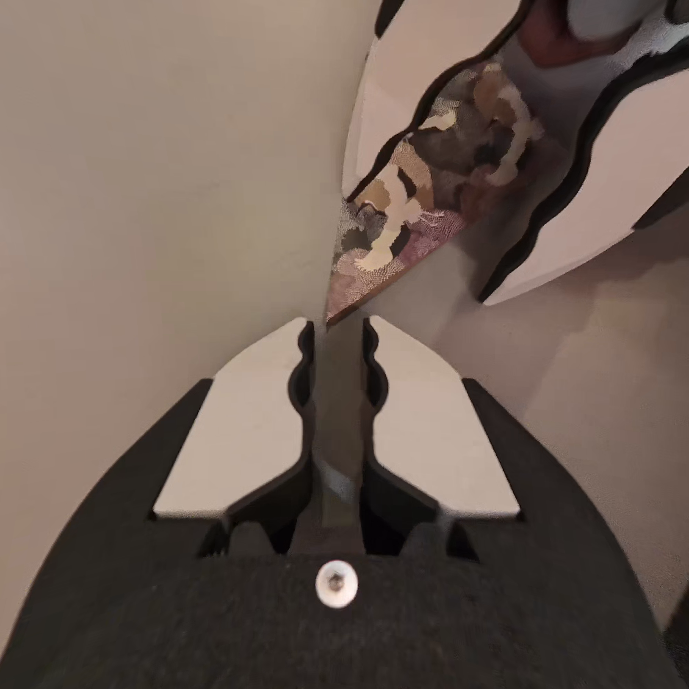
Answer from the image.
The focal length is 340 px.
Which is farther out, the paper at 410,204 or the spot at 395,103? the paper at 410,204
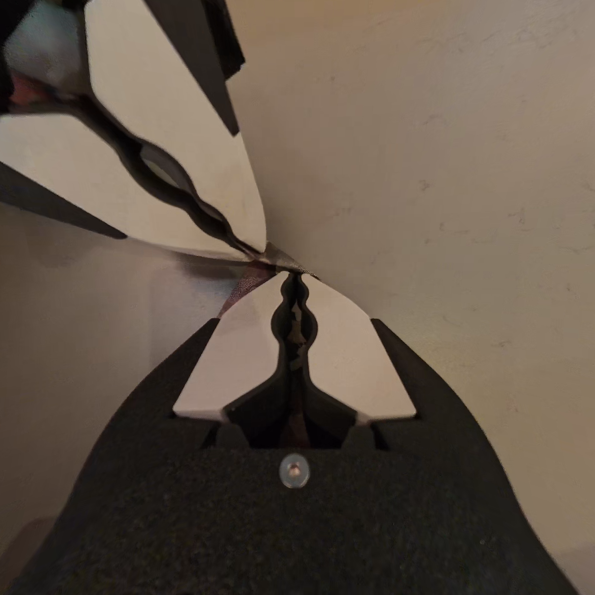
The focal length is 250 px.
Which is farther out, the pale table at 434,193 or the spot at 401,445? the pale table at 434,193
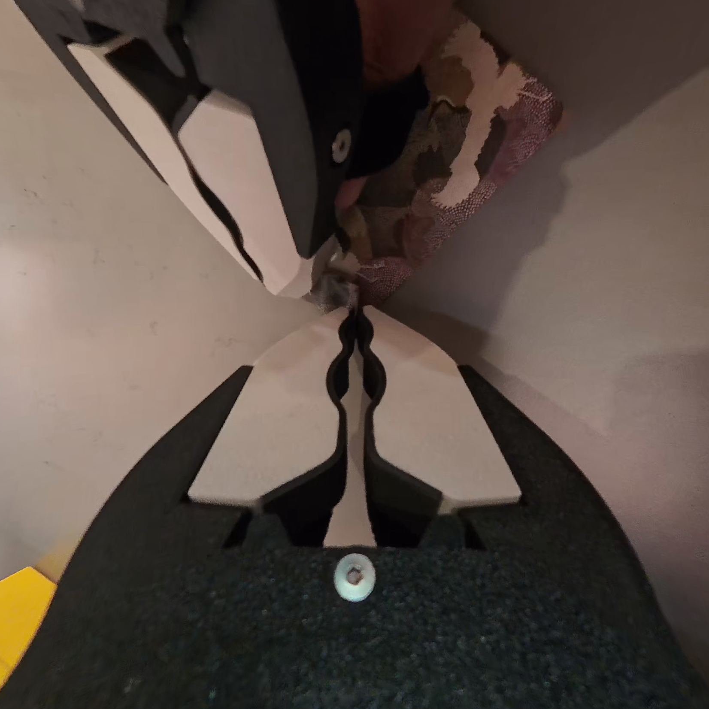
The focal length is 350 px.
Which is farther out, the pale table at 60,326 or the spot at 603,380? the pale table at 60,326
